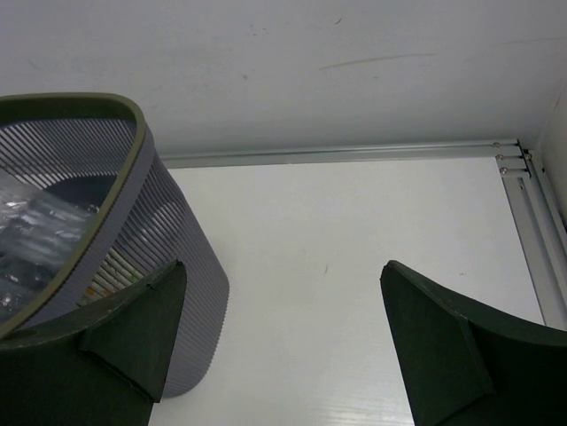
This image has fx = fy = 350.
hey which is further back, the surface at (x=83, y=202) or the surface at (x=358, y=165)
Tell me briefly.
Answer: The surface at (x=358, y=165) is deeper.
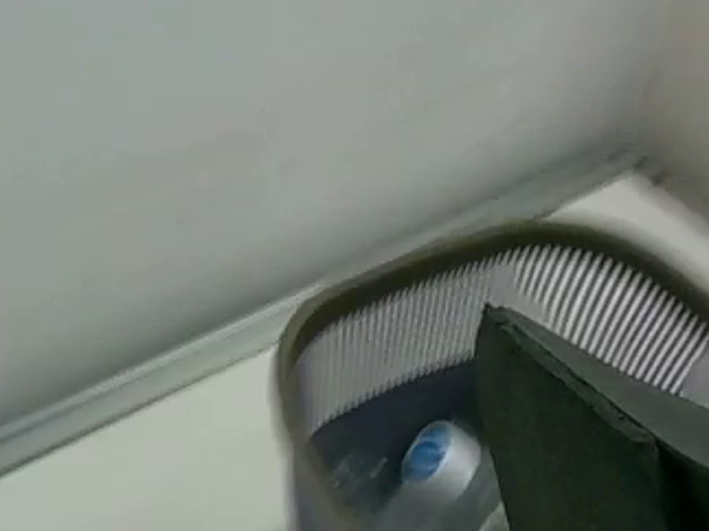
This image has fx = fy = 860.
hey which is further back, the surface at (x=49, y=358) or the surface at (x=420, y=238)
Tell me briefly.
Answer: The surface at (x=420, y=238) is deeper.
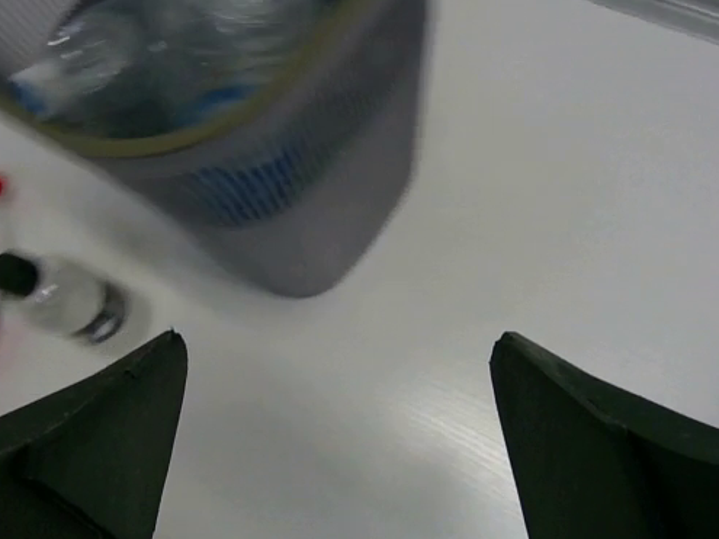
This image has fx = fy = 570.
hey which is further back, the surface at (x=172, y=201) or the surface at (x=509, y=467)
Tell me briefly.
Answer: The surface at (x=509, y=467) is deeper.
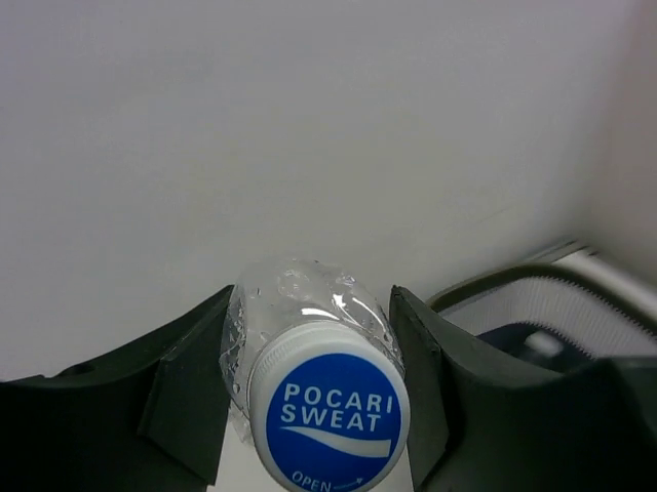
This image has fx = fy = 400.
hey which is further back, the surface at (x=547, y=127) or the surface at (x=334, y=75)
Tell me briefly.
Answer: The surface at (x=547, y=127) is deeper.
